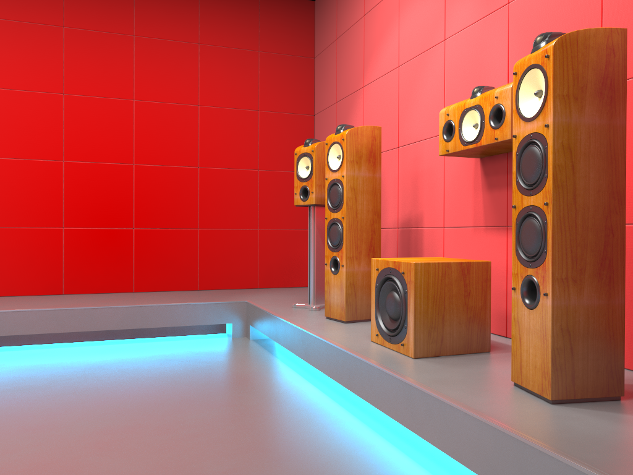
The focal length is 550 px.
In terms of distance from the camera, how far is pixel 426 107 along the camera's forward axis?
3.09 metres

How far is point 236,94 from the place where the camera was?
4552mm

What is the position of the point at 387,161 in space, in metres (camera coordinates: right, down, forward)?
(0.46, -0.49, 3.52)

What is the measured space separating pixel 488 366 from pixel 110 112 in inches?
136

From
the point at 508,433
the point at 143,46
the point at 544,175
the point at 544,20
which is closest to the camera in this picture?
the point at 508,433

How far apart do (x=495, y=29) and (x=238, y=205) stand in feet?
8.53

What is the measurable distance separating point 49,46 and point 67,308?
2.02m

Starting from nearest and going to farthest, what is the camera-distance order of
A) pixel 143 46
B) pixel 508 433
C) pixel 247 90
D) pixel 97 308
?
pixel 508 433 → pixel 97 308 → pixel 143 46 → pixel 247 90

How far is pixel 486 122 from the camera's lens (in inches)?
88.1

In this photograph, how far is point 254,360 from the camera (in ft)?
10.1

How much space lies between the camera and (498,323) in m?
2.52

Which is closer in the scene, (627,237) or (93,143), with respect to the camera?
(627,237)

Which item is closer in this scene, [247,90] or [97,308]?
[97,308]

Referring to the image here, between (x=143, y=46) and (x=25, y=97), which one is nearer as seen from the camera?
(x=25, y=97)

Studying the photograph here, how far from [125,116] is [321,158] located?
1.82 metres

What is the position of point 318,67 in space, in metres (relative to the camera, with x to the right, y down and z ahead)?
(0.01, -1.46, 4.71)

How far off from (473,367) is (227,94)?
10.9 feet

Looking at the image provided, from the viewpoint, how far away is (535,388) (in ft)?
5.13

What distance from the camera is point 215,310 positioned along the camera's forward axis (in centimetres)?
370

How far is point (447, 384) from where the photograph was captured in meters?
1.70

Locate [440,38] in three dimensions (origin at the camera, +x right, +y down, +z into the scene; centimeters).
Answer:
(67, -108, 296)

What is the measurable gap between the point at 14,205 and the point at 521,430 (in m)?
3.86

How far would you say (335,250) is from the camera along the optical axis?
9.57ft
